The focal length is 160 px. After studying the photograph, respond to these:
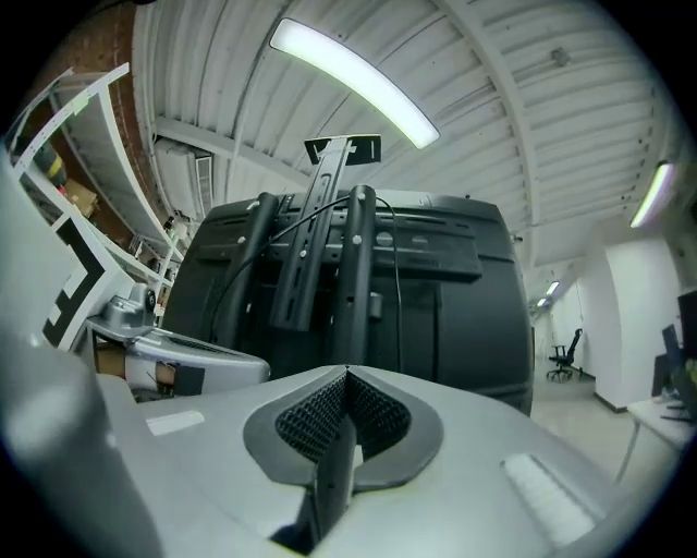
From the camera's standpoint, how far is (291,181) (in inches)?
61.71

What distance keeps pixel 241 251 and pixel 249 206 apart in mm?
388

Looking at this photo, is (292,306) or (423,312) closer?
(292,306)

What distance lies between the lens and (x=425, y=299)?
0.327 meters

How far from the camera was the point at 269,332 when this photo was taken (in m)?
0.309

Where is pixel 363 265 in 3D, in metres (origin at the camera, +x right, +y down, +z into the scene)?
(0.019, -0.022, 0.229)

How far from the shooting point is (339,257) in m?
0.289

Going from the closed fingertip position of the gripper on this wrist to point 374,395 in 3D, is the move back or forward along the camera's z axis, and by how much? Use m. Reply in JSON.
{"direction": "back", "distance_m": 0.029}

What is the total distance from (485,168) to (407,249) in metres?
1.909

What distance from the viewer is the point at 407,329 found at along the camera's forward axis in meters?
0.308

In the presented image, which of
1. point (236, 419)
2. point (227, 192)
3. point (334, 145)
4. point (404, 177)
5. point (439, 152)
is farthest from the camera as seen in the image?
point (227, 192)

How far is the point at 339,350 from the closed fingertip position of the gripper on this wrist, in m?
0.094

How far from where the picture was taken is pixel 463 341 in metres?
0.284

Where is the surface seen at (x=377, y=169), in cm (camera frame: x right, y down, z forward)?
(29.8, -119.6, 155.5)

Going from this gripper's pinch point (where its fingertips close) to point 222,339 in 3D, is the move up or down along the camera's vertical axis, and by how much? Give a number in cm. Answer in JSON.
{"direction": "down", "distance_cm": 3.9}

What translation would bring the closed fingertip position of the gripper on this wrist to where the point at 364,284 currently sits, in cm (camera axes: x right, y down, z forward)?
(2.7, -4.8, 11.5)

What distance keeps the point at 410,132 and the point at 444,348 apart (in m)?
1.238

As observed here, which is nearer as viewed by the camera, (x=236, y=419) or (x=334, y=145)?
(x=236, y=419)

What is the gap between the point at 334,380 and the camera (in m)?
0.093

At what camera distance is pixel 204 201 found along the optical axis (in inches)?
70.03

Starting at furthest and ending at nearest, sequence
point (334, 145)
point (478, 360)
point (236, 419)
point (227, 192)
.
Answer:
point (227, 192) → point (334, 145) → point (478, 360) → point (236, 419)

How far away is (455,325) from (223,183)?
2940mm

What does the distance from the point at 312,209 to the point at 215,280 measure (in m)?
0.365

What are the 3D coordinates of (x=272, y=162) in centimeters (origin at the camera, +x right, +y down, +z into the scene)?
(-83.0, -128.7, 147.2)

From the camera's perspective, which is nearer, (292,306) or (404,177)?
(292,306)

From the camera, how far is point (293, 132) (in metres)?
1.217

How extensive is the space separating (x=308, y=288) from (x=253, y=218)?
0.188 meters
